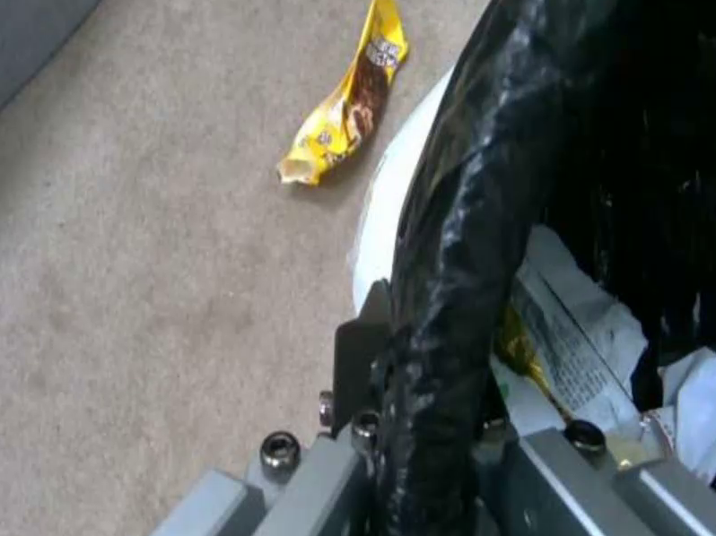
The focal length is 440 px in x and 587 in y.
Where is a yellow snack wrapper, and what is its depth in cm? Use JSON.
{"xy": [350, 104], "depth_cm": 45.6}
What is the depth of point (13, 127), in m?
0.521
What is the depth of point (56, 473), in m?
0.408
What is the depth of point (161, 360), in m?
0.427
